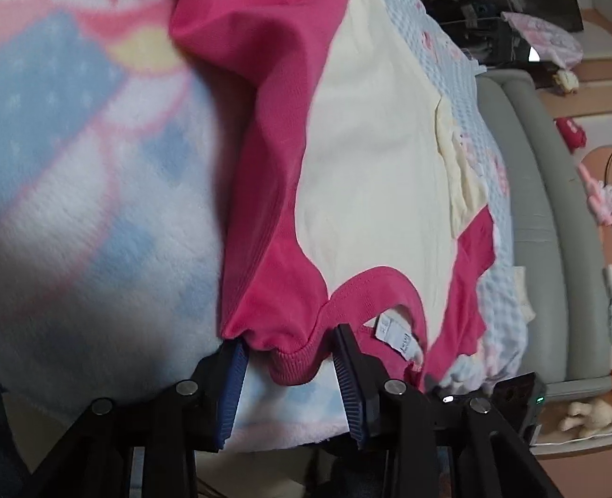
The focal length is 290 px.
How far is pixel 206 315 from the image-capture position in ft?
0.268

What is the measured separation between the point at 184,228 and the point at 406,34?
2.418ft

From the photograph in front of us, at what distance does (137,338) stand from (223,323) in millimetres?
28

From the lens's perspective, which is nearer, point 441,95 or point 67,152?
point 67,152

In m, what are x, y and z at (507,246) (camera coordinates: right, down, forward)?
(0.621, -0.012, 0.742)

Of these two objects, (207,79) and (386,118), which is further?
(386,118)

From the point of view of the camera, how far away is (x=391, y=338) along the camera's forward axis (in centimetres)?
17.0

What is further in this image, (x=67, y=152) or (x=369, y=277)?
(x=369, y=277)

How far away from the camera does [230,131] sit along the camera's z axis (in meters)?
0.085

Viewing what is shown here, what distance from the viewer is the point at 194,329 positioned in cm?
7.8

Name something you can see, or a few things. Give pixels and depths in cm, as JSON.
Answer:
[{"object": "fleecy blanket", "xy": [59, 208], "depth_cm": 4.2}, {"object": "pink-and-cream shirt", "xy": [357, 170], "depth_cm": 18.2}]

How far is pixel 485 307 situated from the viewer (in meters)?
0.476

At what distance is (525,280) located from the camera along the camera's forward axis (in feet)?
2.425

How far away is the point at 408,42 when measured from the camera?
0.529 m

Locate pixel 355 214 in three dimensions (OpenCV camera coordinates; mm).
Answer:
(30, -21, 173)

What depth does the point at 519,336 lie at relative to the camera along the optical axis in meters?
0.453

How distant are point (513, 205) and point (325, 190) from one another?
1038mm

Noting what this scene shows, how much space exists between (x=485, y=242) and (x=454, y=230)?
95 millimetres
